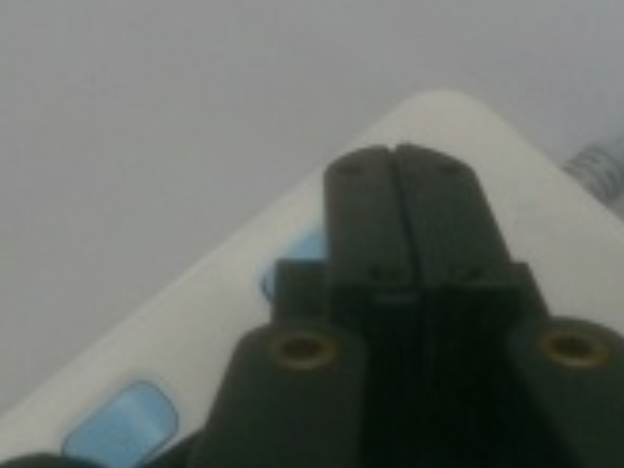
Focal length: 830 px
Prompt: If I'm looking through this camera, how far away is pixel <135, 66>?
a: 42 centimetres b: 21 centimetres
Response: b: 21 centimetres

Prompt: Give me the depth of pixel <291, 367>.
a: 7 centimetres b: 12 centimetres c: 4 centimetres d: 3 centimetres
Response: a: 7 centimetres

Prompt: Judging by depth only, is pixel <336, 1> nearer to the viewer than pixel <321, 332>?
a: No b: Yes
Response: a: No

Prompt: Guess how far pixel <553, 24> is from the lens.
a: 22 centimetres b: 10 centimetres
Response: a: 22 centimetres

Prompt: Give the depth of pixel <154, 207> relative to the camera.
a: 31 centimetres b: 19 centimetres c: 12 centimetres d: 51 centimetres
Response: b: 19 centimetres

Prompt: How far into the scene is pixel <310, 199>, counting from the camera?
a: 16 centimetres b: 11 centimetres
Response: a: 16 centimetres

